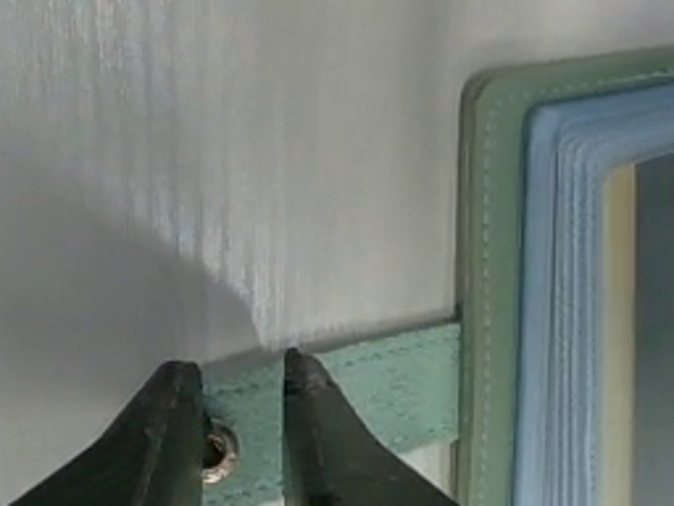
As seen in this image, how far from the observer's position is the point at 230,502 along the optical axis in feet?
0.53

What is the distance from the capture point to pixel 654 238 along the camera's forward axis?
0.564 feet

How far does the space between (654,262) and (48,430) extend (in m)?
0.10

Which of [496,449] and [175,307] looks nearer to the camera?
[175,307]

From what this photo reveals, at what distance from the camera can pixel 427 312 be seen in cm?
16.8

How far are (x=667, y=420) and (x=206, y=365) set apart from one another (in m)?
0.09

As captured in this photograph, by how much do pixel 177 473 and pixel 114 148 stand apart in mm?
51

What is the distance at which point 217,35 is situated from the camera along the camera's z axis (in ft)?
0.45

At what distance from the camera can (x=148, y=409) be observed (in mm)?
118

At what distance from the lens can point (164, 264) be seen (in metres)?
0.14

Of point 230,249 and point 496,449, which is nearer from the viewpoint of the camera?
point 230,249

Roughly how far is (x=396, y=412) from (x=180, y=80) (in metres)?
0.07

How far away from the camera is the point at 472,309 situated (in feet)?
0.54

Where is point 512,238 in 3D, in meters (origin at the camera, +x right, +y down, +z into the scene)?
(0.027, -0.002, 0.163)

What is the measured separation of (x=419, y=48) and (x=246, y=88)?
0.03 metres

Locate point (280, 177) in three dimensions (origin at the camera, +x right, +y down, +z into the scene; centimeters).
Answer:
(-0.8, -1.1, 14.8)

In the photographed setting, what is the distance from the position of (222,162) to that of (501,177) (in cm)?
4.4

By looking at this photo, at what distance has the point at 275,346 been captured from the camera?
0.16 meters

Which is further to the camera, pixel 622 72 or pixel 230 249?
pixel 622 72

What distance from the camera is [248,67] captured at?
14.1cm

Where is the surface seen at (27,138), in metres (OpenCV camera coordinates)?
(-0.040, -0.015, 0.129)
